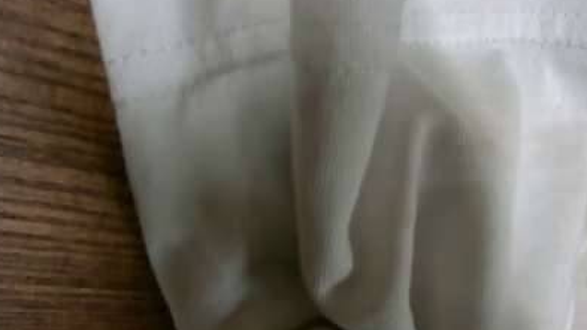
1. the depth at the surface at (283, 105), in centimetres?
8.5 centimetres.
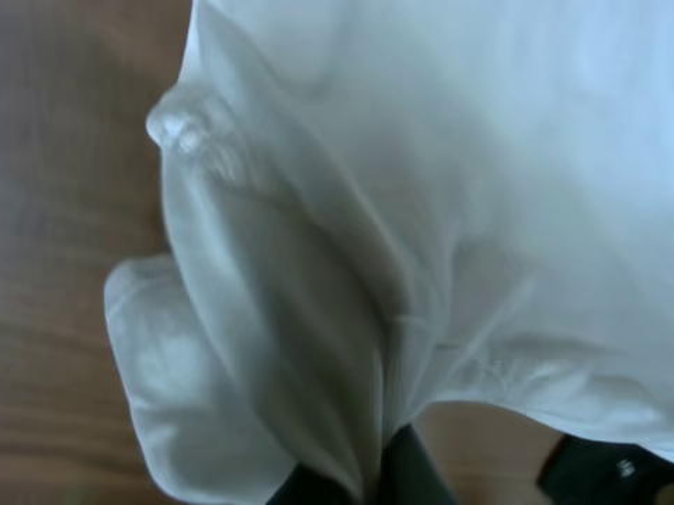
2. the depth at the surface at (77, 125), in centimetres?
20.6 centimetres.
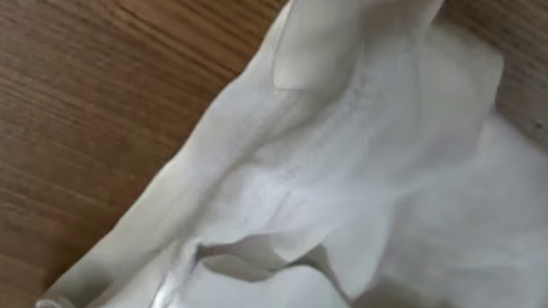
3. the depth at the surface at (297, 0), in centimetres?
15.3 centimetres.
